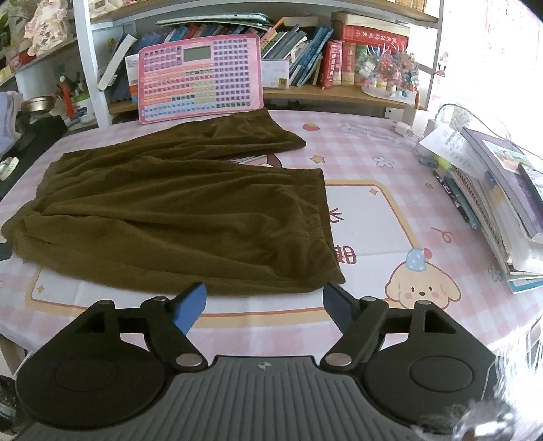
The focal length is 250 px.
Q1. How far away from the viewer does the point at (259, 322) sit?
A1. 0.216 metres.

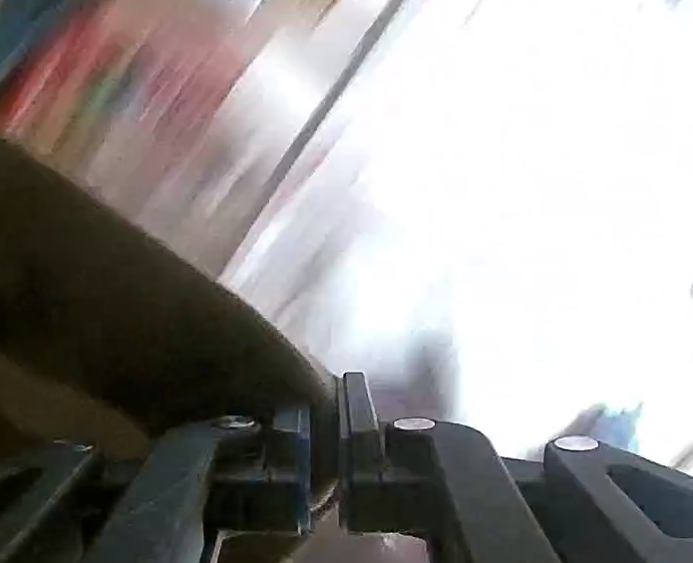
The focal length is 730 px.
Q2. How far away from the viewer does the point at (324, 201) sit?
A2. 0.862 metres.

